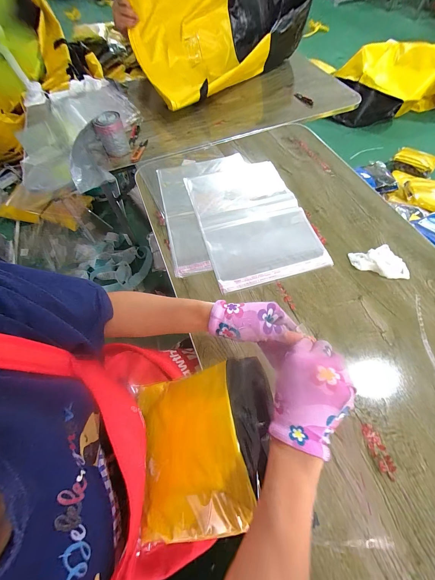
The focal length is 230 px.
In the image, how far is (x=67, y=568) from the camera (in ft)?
0.57

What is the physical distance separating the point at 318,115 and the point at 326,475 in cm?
105.0

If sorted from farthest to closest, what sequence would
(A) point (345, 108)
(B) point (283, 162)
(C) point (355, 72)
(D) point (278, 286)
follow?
(C) point (355, 72), (A) point (345, 108), (B) point (283, 162), (D) point (278, 286)

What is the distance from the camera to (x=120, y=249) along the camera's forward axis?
111.4cm

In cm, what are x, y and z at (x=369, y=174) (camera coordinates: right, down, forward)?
(82.3, -62.6, 124.9)

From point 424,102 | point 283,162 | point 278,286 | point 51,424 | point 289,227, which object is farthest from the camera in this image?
point 424,102

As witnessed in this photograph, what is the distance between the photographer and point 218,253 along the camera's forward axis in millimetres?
559

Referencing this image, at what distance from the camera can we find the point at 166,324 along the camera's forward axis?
14.06 inches

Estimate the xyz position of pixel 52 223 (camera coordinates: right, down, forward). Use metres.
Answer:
(-0.859, -0.346, 1.200)

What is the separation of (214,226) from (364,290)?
37.5cm

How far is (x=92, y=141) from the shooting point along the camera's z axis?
2.481 feet

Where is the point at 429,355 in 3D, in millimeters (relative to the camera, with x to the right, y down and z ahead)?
(396, 122, 431)

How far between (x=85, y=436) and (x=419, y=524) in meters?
0.47

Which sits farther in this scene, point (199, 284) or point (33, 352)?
point (199, 284)

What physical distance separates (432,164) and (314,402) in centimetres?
173.7

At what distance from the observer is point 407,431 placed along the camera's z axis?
0.37 metres

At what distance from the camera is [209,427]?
325 millimetres

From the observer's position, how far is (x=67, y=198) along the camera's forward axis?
116.2 centimetres

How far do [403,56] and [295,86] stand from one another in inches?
49.16

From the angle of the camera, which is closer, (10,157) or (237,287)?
(237,287)

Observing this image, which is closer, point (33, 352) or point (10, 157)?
point (33, 352)

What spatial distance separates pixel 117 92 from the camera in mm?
863

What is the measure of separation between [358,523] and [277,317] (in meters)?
0.31
